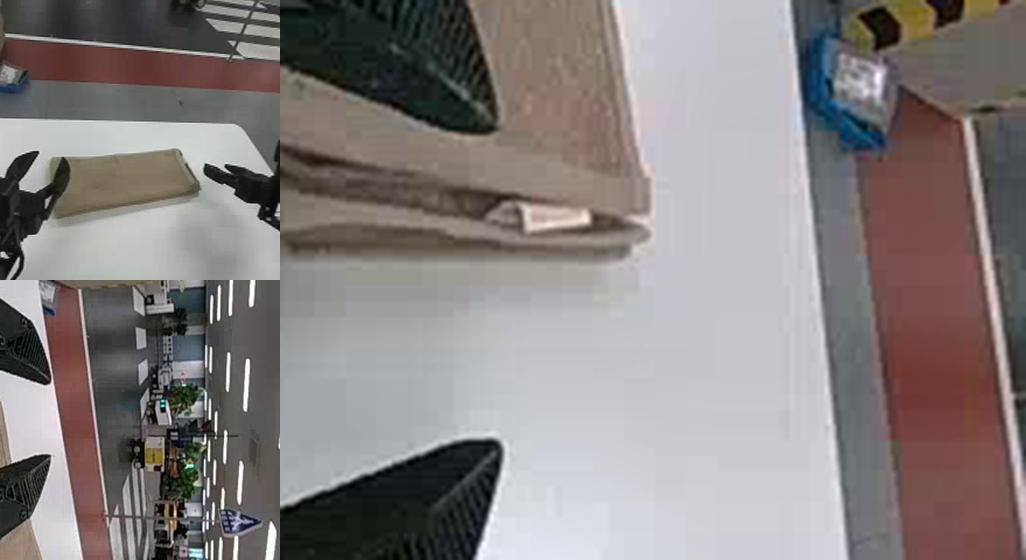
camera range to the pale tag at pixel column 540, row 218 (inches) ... 11.6
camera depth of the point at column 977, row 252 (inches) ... 115.9
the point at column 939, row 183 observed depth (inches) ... 109.5
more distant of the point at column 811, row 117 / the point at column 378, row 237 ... point at column 811, row 117
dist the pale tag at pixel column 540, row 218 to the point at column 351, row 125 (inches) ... 2.8
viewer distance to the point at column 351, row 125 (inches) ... 9.6
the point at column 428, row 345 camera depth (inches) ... 11.6
